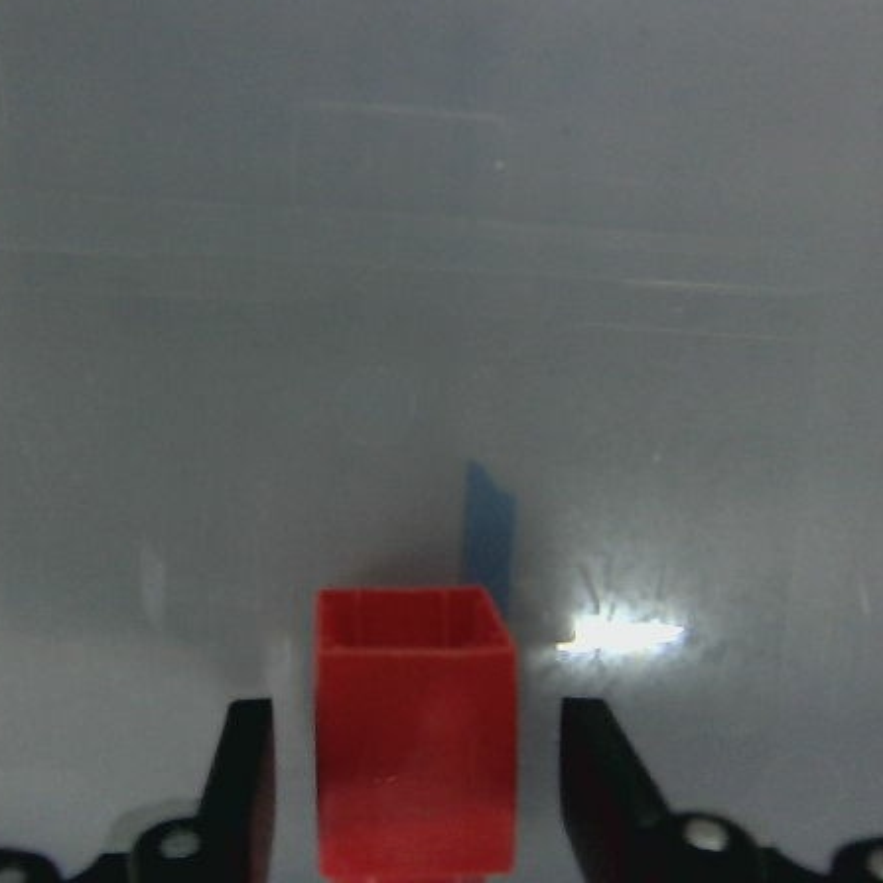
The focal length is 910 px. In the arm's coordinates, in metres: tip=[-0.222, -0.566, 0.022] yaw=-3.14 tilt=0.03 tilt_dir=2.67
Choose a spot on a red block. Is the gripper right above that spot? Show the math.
Red block: at (414, 661)
Where the gripper would land: (426, 741)
Error right in the image ≈ -0.003 m
Error up in the image ≈ 0.021 m
Image right, in the arm's axes = (cos(yaw), sin(yaw)) = (cos(-3.14), sin(-3.14)) = (-1.000, -0.002)
Image up, in the arm's axes = (-sin(yaw), cos(yaw)) = (0.002, -1.000)
Move = error right · image right + error up · image up = -0.003 · (-1.000, -0.002) + 0.021 · (0.002, -1.000) = (0.003, -0.021) m
Target = tip + move = (-0.222, -0.566) + (0.003, -0.021) = (-0.219, -0.587) m
Distance to move = √(0.003² + (-0.021)²) = 0.021 m
Lined up (within 0.02 m)? 0.021 ≥ 0.02, so no
